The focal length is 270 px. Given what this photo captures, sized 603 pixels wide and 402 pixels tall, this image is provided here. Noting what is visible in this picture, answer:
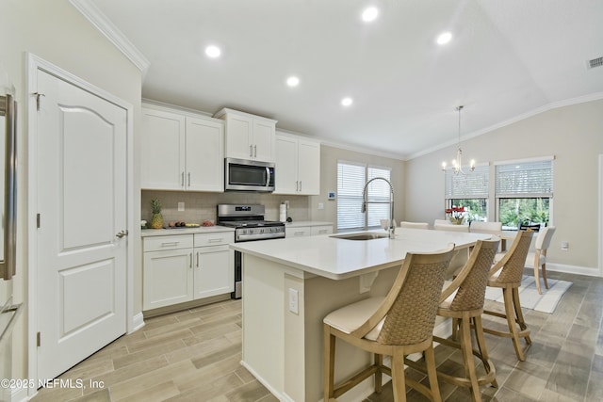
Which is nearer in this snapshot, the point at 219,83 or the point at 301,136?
the point at 219,83

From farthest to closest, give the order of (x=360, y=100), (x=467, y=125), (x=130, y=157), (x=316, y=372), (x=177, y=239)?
(x=467, y=125), (x=360, y=100), (x=177, y=239), (x=130, y=157), (x=316, y=372)

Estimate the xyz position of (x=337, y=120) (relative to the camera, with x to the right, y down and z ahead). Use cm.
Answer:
(62, -136, 459)

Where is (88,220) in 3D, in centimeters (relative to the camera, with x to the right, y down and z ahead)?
(-166, 15, 210)

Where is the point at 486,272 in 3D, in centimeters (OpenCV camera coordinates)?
(113, 44, 165)

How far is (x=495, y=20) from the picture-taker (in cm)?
275

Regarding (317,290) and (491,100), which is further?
(491,100)

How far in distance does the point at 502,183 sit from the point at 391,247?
16.4 ft

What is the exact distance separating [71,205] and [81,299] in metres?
0.72

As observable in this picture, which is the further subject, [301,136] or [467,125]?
[467,125]

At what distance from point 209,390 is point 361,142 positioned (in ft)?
16.6

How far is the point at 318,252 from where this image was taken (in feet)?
5.48

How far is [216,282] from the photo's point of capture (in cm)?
324

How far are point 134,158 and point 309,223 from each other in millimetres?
2582

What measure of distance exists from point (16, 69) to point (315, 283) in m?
2.17

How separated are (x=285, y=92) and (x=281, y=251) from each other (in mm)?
2556

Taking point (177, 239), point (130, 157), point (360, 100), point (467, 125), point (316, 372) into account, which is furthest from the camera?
point (467, 125)

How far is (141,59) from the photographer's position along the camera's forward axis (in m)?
2.60

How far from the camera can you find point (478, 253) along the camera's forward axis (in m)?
1.55

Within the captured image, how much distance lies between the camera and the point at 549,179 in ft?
16.4

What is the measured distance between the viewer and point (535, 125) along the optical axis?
16.7 feet

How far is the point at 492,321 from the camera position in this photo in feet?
9.14

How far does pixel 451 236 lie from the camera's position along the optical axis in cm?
260
